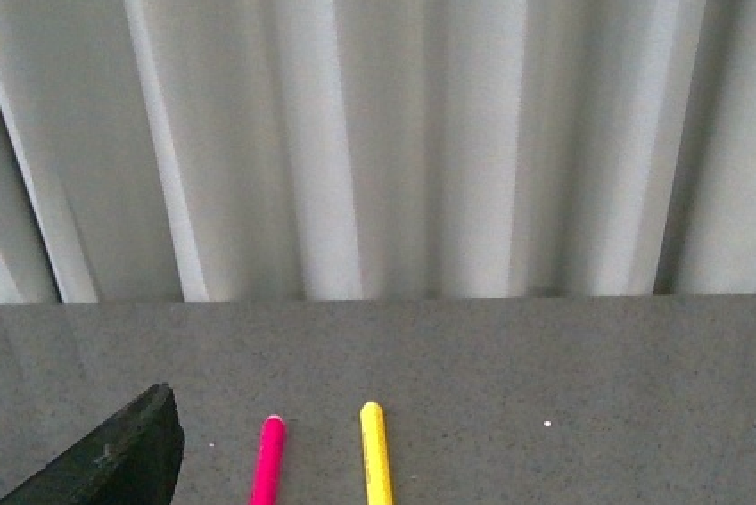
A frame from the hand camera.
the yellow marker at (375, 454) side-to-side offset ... left by 1 in
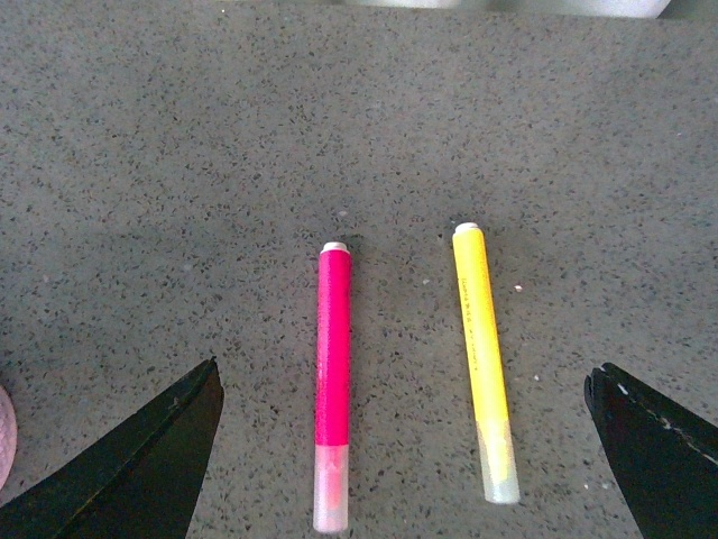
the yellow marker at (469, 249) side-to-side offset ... right by 2 in
